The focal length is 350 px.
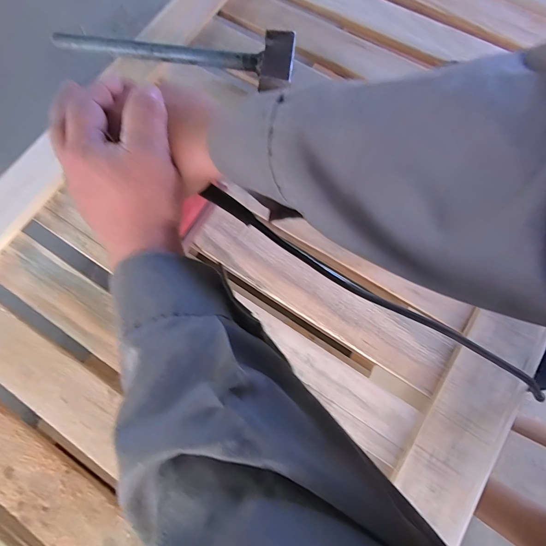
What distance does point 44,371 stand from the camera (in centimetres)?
37.5

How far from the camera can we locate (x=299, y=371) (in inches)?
14.28

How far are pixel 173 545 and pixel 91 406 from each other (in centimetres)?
24.5

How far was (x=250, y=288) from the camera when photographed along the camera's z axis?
39.5 centimetres

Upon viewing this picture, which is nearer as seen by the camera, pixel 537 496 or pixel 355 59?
pixel 355 59

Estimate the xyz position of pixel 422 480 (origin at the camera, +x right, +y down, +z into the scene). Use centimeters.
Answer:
(13.7, 19.0, 31.8)

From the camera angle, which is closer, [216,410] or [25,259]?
[216,410]

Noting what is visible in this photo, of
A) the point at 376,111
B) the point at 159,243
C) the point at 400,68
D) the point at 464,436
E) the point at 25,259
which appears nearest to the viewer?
the point at 376,111

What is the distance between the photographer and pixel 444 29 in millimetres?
481

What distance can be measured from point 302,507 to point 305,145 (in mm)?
200

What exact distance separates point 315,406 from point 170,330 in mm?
98

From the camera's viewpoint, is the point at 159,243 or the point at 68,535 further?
the point at 68,535

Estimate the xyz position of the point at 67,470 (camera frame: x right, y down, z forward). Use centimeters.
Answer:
(-20.5, 19.8, 34.7)

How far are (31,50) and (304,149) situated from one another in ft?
4.919

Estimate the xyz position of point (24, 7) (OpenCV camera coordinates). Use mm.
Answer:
(-848, -905, 1185)

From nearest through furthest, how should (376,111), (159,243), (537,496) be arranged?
1. (376,111)
2. (159,243)
3. (537,496)

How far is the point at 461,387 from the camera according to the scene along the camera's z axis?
13.49 inches

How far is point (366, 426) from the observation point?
0.346 metres

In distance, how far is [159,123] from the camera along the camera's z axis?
0.242 metres

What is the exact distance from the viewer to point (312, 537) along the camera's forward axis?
157 millimetres

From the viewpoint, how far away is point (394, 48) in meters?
0.485

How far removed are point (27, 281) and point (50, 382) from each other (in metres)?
0.122

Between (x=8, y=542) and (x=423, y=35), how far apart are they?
2.486 feet
